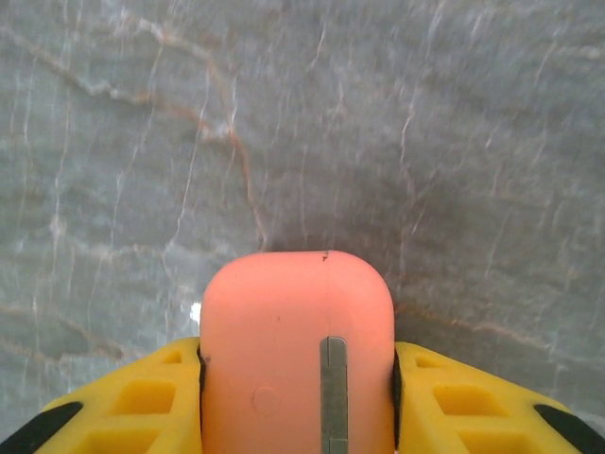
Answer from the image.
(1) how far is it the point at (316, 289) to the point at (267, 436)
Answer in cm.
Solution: I'd say 2.9 cm.
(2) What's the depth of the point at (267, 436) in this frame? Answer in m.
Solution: 0.069 m from the camera.
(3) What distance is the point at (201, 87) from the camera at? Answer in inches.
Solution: 4.1 in or so.
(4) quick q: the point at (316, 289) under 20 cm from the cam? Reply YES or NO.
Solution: YES
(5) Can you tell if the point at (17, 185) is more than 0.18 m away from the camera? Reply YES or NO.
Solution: NO
